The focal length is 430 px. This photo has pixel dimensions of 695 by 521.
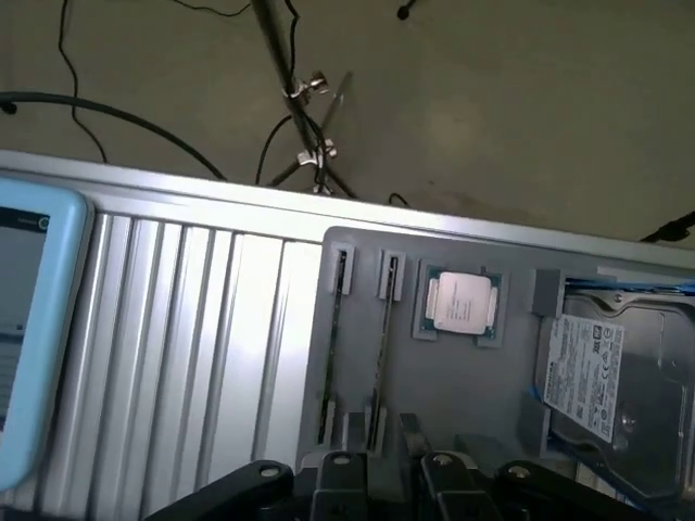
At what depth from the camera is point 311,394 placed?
311 millimetres

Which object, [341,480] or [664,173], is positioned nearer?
[341,480]

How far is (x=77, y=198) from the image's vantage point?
0.293 meters

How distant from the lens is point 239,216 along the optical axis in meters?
0.324

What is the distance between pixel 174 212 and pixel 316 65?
0.999m

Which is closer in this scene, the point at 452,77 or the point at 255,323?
the point at 255,323

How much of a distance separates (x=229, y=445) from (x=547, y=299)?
0.254 metres

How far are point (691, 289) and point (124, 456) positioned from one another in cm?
36.9

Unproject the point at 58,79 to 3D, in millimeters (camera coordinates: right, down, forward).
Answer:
(-806, -519, 1180)

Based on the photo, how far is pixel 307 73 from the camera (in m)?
1.176

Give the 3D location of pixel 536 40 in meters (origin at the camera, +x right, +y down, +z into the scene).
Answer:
(0.537, -0.634, 1.193)

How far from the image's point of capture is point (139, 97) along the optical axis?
1.178 metres

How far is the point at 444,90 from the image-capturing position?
1.185 metres

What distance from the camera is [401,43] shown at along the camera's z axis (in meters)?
1.185

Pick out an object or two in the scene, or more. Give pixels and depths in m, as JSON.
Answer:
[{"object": "tray", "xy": [479, 414], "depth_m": 0.316}, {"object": "ram", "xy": [381, 346], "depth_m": 0.314}, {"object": "drive", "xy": [594, 369], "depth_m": 0.241}, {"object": "CPU", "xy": [463, 303], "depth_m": 0.304}, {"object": "tripod", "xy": [310, 121], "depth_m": 0.611}, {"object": "slatted metal table", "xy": [194, 326], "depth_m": 0.321}]

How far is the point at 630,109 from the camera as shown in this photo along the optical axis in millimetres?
1192

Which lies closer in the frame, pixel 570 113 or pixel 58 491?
pixel 58 491

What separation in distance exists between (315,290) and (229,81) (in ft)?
3.452
